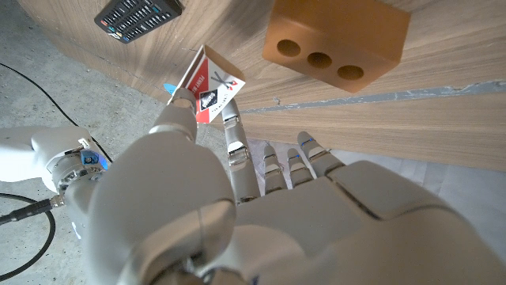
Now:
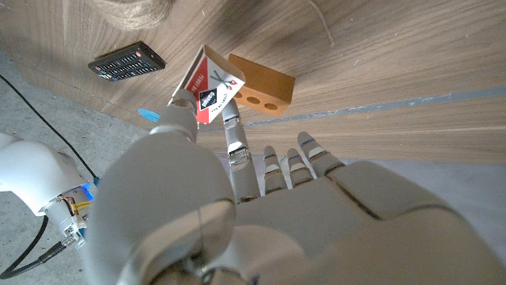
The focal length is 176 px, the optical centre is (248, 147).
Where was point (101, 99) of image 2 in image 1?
[127, 72]
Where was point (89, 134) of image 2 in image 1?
[121, 110]
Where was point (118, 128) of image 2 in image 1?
[148, 105]
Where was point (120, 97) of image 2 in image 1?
[144, 69]
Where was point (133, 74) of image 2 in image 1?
[144, 29]
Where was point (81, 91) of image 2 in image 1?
[107, 62]
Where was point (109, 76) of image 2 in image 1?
[119, 35]
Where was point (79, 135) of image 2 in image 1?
[111, 111]
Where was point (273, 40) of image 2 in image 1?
out of view
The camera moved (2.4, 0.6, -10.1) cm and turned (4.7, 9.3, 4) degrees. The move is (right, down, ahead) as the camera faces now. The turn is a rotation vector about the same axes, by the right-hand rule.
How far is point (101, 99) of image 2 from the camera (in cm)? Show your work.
Match in image 1: (127, 72)
Lens distortion: small, but non-square pixels can throw off triangulation
Depth by eye ~ 59.1 cm
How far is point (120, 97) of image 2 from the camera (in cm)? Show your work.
Match in image 1: (144, 69)
Lens distortion: small, but non-square pixels can throw off triangulation
Depth by eye ~ 53.0 cm
